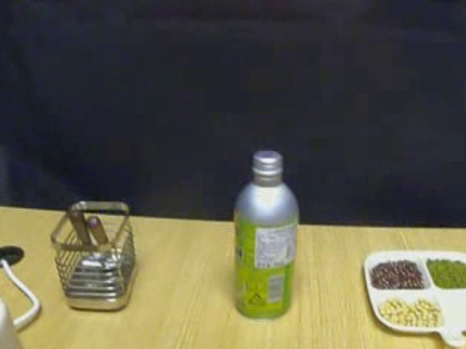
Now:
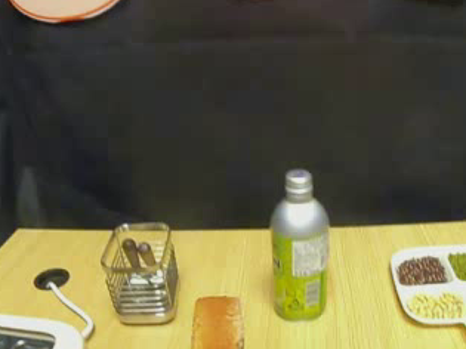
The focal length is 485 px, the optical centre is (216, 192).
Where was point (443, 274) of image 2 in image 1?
[419, 279]
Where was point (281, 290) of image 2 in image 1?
[243, 283]
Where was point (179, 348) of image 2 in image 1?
[128, 338]
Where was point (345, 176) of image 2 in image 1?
[323, 174]
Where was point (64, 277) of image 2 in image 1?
[18, 255]
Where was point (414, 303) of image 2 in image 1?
[387, 308]
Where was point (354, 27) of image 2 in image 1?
[342, 15]
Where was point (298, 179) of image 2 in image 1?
[266, 160]
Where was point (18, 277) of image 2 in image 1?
out of view
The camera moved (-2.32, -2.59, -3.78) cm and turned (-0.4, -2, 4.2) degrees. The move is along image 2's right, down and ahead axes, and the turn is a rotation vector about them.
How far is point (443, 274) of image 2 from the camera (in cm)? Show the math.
Match in image 1: (419, 279)
Lens distortion: too large to triangulate
Depth ≈ 55.9 cm
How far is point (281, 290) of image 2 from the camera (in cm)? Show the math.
Match in image 1: (243, 283)
Lens distortion: too large to triangulate
Depth ≈ 53.0 cm
